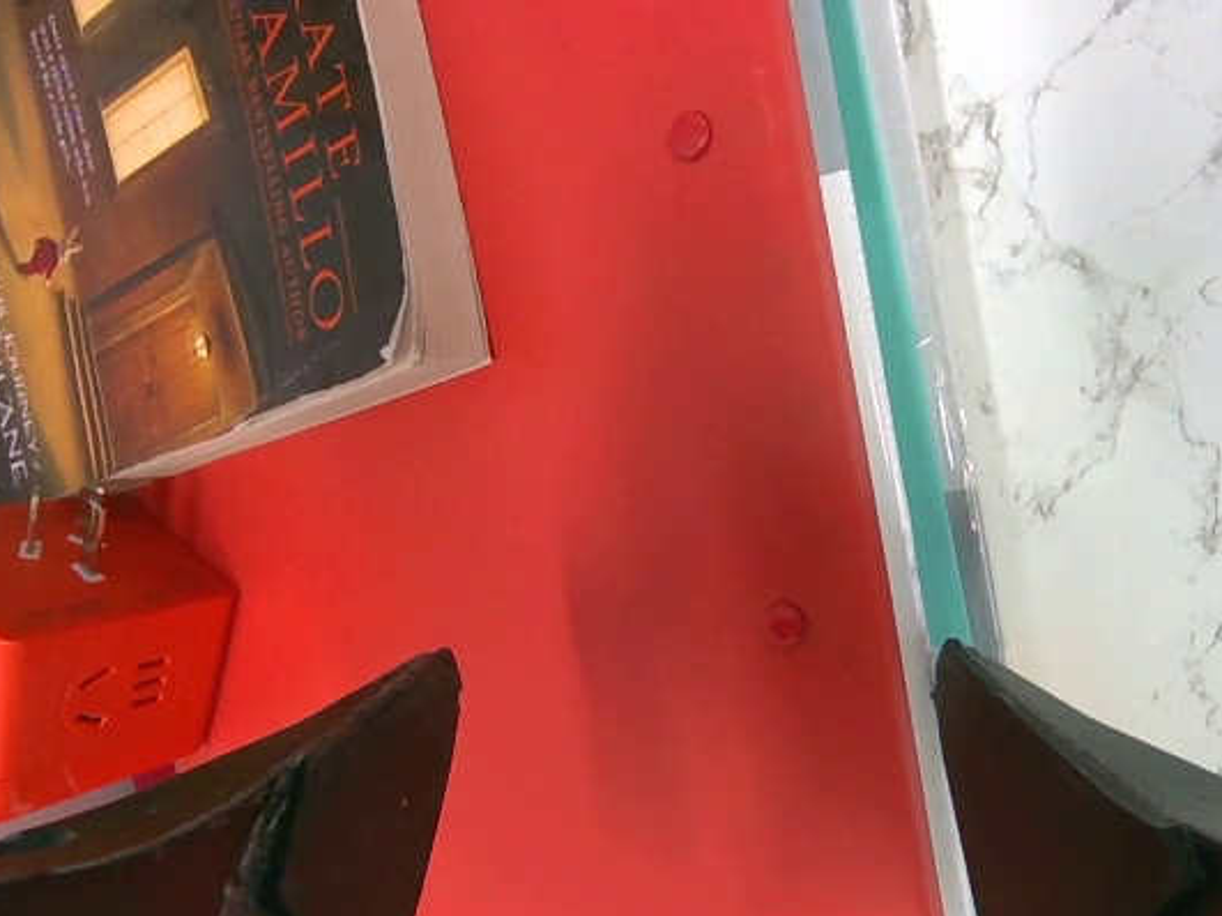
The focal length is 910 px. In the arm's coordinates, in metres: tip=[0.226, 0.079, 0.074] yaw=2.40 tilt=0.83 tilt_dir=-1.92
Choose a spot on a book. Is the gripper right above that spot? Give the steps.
Book: at (212, 247)
Where the gripper would land: (738, 641)
Error right in the picture ≈ -0.127 m
Error up in the picture ≈ 0.081 m
Picture right, in the arm's axes = (cos(yaw), sin(yaw)) = (cos(2.40), sin(2.40)) = (-0.737, 0.675)
Picture up, in the arm's axes = (-sin(yaw), cos(yaw)) = (-0.675, -0.737)
Move = error right × picture right + error up × picture up = -0.127 × (-0.737, 0.675) + 0.081 × (-0.675, -0.737) = (0.039, -0.145) m
Target = tip + move = (0.226, 0.079) + (0.039, -0.145) = (0.265, -0.066) m
Length of the move = √(0.039² + (-0.145)²) = 0.150 m
Lined up (within 0.02 m)? 0.150 ≥ 0.02, so no
